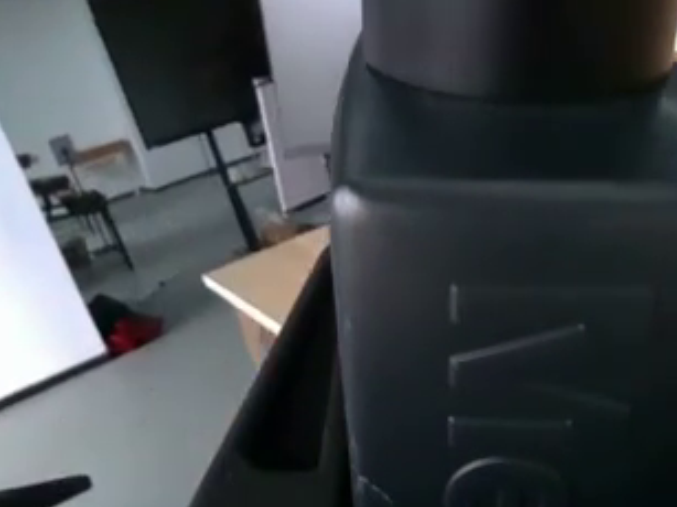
which one closer to camera, the spot at pixel 14,329 or the spot at pixel 607,389? Tell me briefly. The nearer one is the spot at pixel 607,389.
Tell which is farther away: the spot at pixel 592,45 or the spot at pixel 45,349. Tell me briefly. Farther: the spot at pixel 45,349
What's the camera's distance to the spot at pixel 384,338 in centimetres? Tell me briefly. That's 6.2cm.
How far is the spot at pixel 420,468 from me, looking through this camera in centimetres? Tell me briefly. 6.9cm or so.
What depth would a depth sensor at the camera report for the spot at pixel 576,188 in centimetres? Tell me briefly. It's about 5.5cm away.
